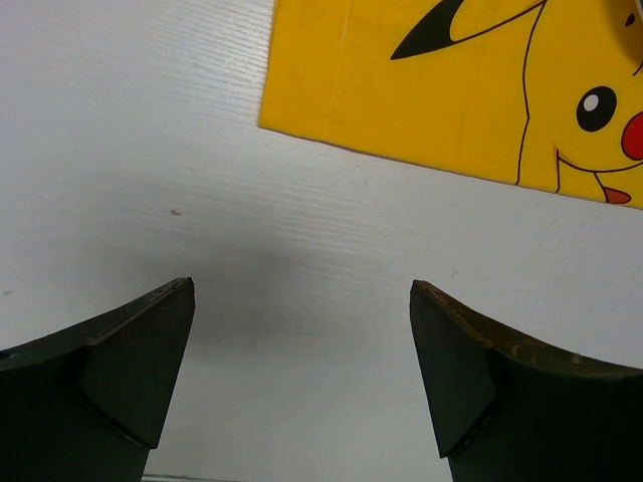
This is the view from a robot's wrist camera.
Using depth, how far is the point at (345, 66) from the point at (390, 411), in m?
0.26 meters
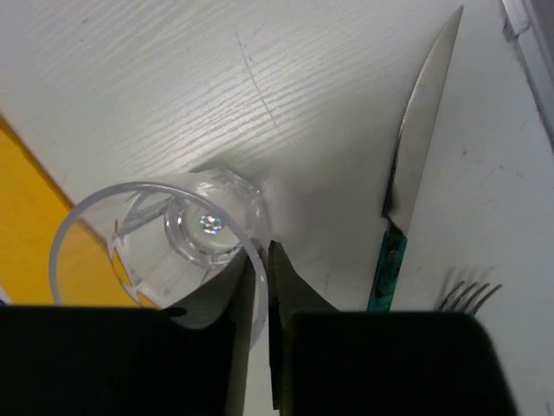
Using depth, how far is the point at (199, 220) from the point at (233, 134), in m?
0.06 meters
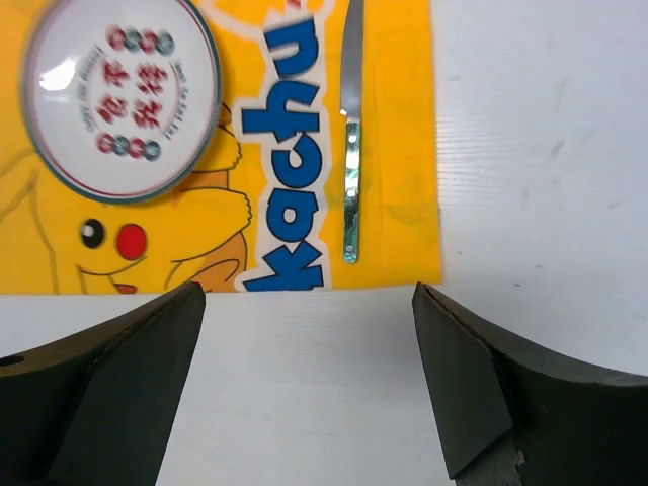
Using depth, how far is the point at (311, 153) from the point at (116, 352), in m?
0.27 meters
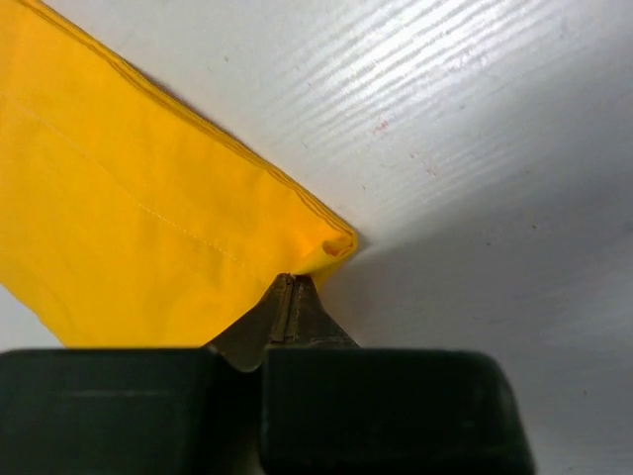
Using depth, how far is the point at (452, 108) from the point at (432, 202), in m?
0.03 meters
